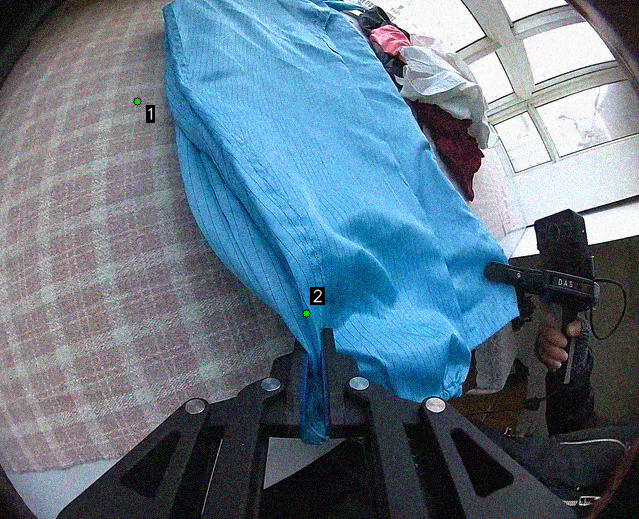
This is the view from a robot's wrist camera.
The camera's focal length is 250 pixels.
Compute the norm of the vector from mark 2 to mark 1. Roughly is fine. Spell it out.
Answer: Twenty-one centimetres.
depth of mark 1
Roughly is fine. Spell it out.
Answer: Twelve centimetres.
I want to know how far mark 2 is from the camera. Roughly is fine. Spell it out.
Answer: Eleven centimetres.
